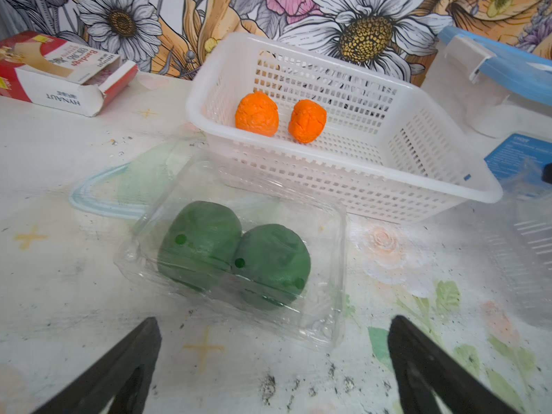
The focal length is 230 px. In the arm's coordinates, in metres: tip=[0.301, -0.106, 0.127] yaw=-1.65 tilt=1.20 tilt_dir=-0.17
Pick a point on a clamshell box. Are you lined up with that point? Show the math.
Clamshell box: pixel (323, 250)
Spot straight below the gripper: (243, 373)
Error right in the picture: about 0.083 m
Error up in the picture: about 0.113 m
Picture right, in the arm's axes = (cos(yaw), sin(yaw)) = (cos(-1.65), sin(-1.65)) = (-0.079, -0.997)
Picture up, in the arm's axes = (-sin(yaw), cos(yaw)) = (0.997, -0.079)
Move = error right * picture right + error up * picture up = 0.083 * (-0.079, -0.997) + 0.113 * (0.997, -0.079) = (0.106, -0.092) m
New position = tip + move = (0.301, -0.106) + (0.106, -0.092) = (0.407, -0.198) m
Distance to move = sqrt(0.106^2 + (-0.092)^2) = 0.140 m
Lined up (within 0.02 m)? 0.140 >= 0.02, so no
